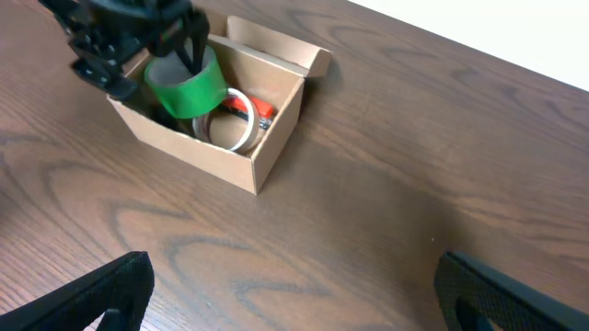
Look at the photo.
Input: On which side, left or right, of the fingers is the green tape roll?
Output: left
Input: in gripper frame, up/down to the green tape roll, in centimetres? Count up as positive.
Output: +0.2
Input: Would moving the gripper 20 cm in its pointing direction leave it still before the green tape roll? (yes/no)
Output: Yes.
